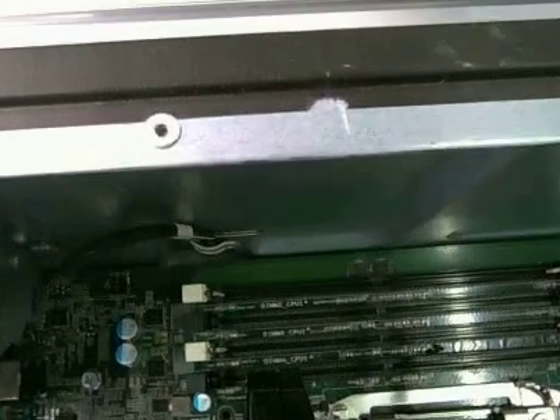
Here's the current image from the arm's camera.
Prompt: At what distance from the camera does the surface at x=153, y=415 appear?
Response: around 8.0 inches

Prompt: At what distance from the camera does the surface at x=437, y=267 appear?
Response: around 8.8 inches

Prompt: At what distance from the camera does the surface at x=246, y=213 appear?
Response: around 6.4 inches

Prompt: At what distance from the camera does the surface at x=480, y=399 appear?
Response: around 8.3 inches

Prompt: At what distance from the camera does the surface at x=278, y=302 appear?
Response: around 8.5 inches

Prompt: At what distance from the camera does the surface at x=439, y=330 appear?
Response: around 8.5 inches

